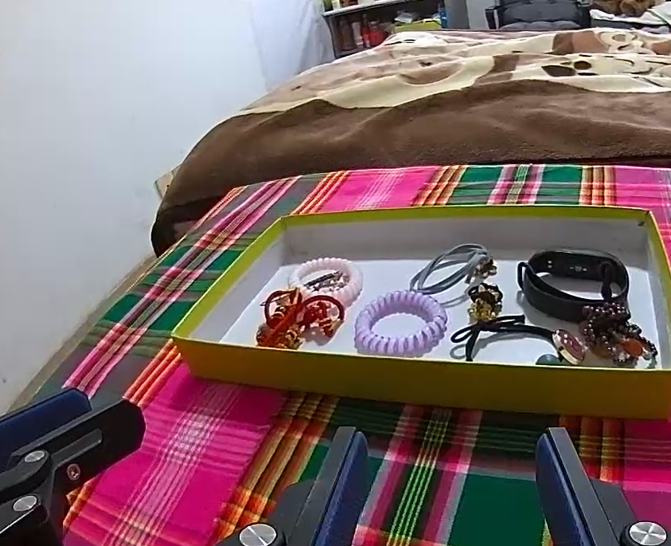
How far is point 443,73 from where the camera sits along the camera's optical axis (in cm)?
102.5

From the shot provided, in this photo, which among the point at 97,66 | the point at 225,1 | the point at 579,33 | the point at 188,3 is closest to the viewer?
the point at 579,33

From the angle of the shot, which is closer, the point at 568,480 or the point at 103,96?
the point at 568,480

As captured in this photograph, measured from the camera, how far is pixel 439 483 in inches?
7.52

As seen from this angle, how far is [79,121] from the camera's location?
140.5 centimetres

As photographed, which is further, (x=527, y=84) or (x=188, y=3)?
(x=188, y=3)

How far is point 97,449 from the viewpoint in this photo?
132 millimetres

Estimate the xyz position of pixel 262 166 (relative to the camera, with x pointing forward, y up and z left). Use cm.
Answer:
(88.9, 19.4, 14.0)

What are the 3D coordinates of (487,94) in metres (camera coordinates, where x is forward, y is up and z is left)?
(0.843, 0.339, -0.268)

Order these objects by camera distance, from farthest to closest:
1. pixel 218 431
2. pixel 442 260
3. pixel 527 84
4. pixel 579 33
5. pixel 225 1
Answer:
pixel 225 1
pixel 579 33
pixel 527 84
pixel 442 260
pixel 218 431

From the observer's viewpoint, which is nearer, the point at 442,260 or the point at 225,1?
the point at 442,260

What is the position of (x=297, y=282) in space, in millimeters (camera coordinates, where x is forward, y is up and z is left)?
(324, -6, 25)

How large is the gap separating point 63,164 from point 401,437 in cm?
153.9

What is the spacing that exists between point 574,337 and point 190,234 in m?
0.396

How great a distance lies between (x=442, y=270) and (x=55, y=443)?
0.257 meters

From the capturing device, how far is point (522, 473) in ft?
0.595

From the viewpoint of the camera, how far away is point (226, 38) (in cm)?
194.4

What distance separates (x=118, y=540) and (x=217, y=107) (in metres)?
1.967

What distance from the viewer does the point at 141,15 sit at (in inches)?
60.70

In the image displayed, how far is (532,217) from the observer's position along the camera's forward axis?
305 millimetres

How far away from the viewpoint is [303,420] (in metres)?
0.246

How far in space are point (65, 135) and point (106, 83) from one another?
240mm

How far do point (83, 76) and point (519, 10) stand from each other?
2.155 m
